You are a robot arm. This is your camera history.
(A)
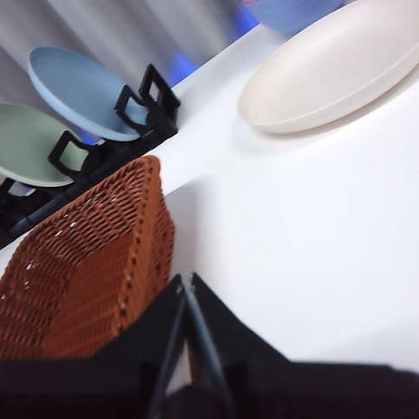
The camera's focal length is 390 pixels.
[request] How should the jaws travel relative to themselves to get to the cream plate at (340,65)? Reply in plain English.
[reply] To get to the cream plate at (340,65): 15.3cm to the right, 6.2cm up and 31.5cm forward.
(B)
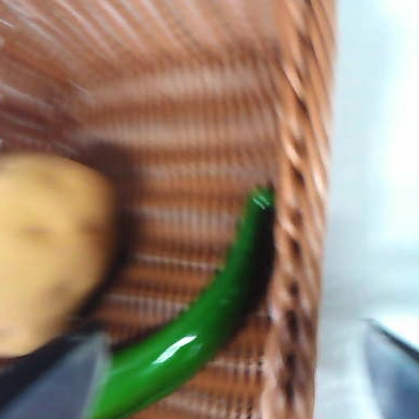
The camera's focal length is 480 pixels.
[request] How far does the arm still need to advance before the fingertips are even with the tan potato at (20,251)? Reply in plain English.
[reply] About 6.6cm along the axis.
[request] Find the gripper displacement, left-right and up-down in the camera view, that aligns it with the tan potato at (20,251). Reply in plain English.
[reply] 8.1cm to the left and 0.1cm up should do it.
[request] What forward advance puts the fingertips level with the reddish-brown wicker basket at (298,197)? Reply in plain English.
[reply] Looks like 2.9cm.
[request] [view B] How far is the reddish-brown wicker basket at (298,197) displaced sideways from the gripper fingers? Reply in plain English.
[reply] 1.8cm to the right, approximately.
